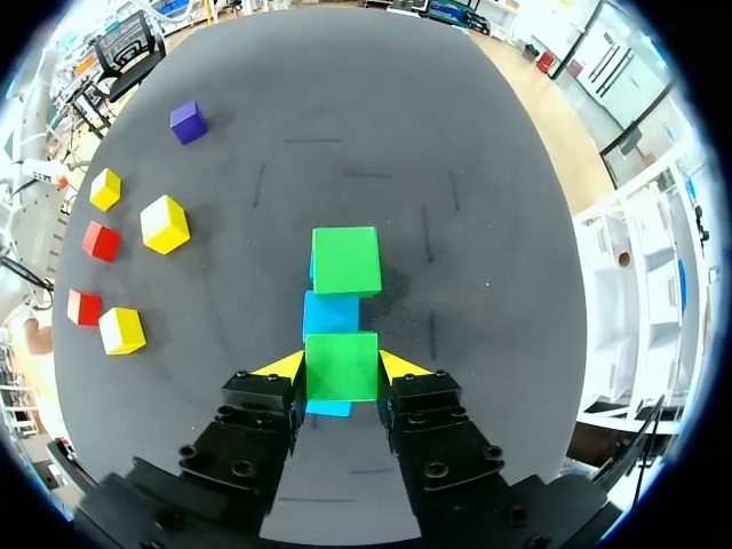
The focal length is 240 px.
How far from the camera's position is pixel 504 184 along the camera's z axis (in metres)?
0.19

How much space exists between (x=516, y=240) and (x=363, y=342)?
0.559ft

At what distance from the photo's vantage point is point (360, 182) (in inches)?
7.07

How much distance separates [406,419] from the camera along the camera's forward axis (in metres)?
0.06

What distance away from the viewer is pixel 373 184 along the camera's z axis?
18.0 cm

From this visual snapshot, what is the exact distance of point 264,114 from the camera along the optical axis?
195 mm

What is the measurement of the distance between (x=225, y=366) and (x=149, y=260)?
4.53 inches

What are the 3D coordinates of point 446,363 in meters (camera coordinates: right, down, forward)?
(0.067, 0.067, 0.151)

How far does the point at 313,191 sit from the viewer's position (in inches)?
6.92

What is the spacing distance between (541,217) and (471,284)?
0.396 ft

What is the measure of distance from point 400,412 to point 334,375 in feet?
0.11

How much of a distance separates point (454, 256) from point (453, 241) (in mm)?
12

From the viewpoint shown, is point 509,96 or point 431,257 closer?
point 431,257

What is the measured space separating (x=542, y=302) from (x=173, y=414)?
1.071 ft

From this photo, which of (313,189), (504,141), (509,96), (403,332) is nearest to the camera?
(403,332)

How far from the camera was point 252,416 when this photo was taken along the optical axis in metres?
0.06

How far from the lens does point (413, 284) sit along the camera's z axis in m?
0.16

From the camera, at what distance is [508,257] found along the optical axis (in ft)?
0.56

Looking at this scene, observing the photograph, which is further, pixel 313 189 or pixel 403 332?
pixel 313 189

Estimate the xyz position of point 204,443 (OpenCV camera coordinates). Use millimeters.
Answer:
(-40, 49, 44)

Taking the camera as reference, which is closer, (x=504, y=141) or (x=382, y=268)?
(x=382, y=268)

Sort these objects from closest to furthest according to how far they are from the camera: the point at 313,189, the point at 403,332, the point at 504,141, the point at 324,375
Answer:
1. the point at 324,375
2. the point at 403,332
3. the point at 313,189
4. the point at 504,141

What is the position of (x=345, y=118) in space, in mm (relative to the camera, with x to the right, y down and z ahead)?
(-4, -139, 197)
